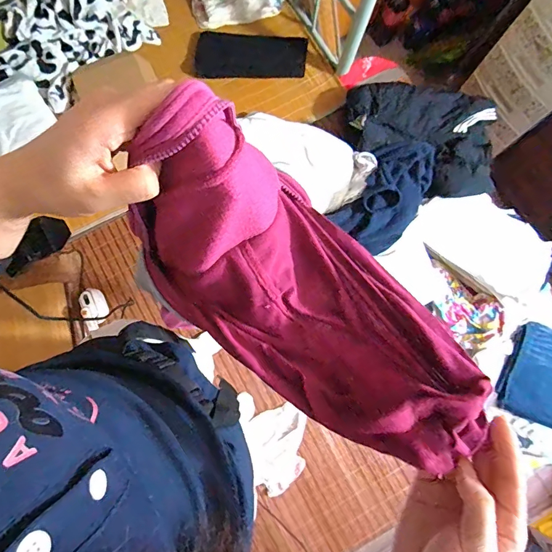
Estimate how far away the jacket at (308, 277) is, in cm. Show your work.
Opposite edges: (135, 134), (453, 467)
Actual span ≈ 35.0 cm
Span in pixels = √((453 − 135)² + (467 − 134)²) = 460 px
Focal length ≈ 390 px
Depth = focal length × actual span / span in pixels = 390 × 35.0 / 460 = 29.7 cm
